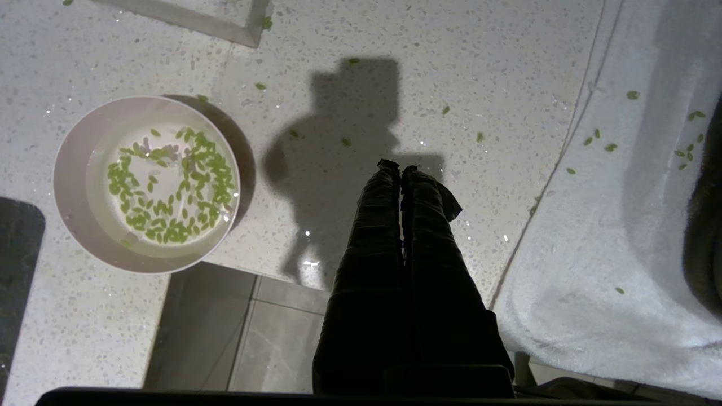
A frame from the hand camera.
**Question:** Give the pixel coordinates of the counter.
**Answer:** (480, 56)

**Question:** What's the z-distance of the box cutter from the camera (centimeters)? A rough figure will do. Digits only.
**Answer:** Not visible

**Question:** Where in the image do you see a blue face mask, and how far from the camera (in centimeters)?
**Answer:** Blue face mask not visible

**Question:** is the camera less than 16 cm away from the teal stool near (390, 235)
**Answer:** Not in frame

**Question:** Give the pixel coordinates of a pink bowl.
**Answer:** (76, 186)

